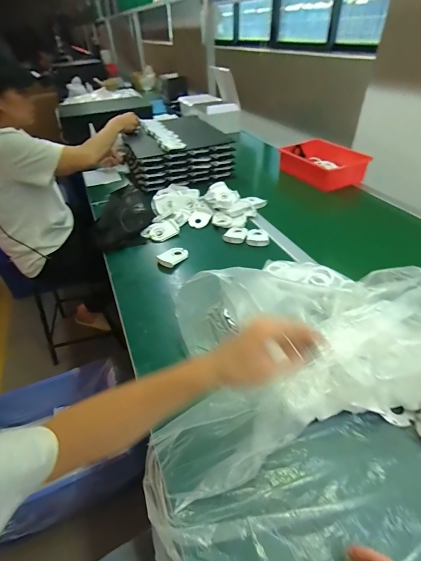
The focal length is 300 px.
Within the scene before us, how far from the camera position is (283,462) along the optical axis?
0.411m

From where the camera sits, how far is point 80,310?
5.440 ft

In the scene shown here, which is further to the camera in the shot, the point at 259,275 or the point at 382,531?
the point at 259,275

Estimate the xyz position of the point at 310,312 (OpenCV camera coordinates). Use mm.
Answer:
(197, 62, 591)

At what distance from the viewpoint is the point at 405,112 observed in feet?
4.937

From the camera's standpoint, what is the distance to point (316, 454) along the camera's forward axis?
42.0 cm

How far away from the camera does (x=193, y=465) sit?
15.87 inches

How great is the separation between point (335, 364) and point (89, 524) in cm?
103.7

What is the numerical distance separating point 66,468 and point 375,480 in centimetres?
39.7

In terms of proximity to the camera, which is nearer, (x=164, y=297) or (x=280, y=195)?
(x=164, y=297)

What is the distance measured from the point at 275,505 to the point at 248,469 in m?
0.048

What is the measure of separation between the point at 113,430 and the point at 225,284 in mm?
292

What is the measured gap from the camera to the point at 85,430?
14.63 inches

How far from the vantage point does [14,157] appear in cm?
96.9

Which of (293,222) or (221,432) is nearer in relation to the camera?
(221,432)

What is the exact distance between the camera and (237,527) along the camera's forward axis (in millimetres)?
357

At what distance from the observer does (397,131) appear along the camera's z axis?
5.045 feet

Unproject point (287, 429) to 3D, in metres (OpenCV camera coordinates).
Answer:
(0.109, 0.210, 0.423)

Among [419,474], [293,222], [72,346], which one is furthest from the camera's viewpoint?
[72,346]

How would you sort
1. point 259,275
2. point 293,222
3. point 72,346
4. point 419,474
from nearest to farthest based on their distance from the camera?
1. point 419,474
2. point 259,275
3. point 293,222
4. point 72,346

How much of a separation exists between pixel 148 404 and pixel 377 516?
306mm

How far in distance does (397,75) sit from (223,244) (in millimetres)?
1237

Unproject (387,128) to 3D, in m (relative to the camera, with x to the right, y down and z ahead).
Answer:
(0.905, -0.776, 1.536)
